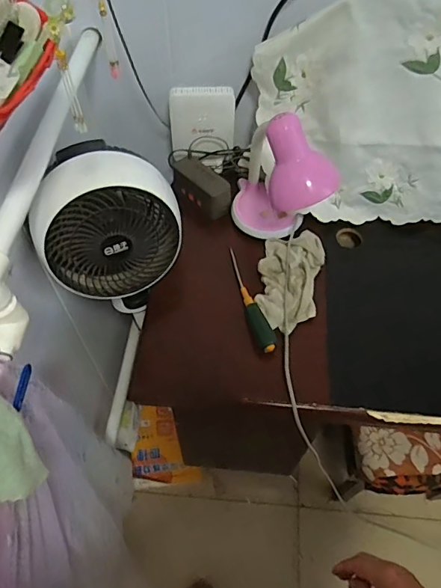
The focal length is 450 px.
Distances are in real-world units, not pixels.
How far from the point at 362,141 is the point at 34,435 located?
29.67 inches

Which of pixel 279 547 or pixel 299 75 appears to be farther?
pixel 279 547

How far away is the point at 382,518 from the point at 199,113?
1236mm

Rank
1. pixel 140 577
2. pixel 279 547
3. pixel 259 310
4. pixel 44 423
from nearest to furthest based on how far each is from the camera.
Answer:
pixel 44 423
pixel 259 310
pixel 140 577
pixel 279 547

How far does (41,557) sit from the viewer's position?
64.4cm

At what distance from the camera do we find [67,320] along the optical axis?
972mm

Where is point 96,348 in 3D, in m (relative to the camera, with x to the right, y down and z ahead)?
(-0.340, 0.149, 1.240)

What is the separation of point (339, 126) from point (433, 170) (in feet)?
0.651

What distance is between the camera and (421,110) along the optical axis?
2.657 feet

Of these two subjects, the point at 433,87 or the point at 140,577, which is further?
the point at 140,577

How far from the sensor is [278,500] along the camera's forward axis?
133.2 cm

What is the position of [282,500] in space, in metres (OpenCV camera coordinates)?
(0.185, 0.609, 1.333)

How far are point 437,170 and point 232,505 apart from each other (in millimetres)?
1056

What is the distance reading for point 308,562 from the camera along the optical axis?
122.5 cm

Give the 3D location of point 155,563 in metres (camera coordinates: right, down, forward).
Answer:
(-0.202, 0.834, 1.394)

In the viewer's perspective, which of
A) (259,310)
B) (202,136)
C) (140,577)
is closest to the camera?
(259,310)

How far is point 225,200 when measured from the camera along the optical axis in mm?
904

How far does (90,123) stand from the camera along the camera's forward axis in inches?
40.31

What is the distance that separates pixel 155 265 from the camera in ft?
2.621

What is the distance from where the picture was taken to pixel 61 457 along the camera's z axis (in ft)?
2.341

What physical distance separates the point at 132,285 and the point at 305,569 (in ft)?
3.078

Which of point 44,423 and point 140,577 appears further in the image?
point 140,577

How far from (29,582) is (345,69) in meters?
0.932
